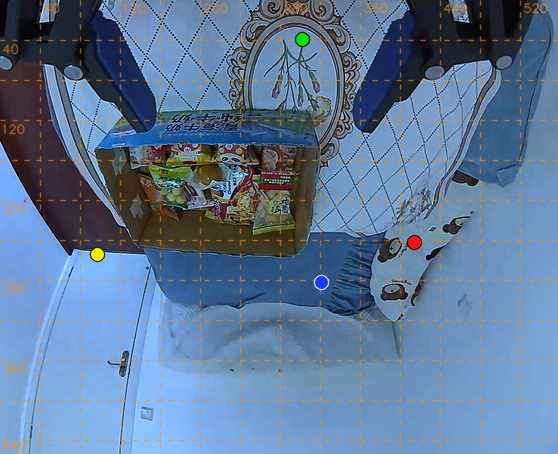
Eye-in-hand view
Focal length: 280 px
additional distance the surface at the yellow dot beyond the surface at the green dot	1.65 m
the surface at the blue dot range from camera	1.52 m
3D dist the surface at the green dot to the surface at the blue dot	1.33 m
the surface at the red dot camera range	1.25 m
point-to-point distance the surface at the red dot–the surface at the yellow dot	2.31 m
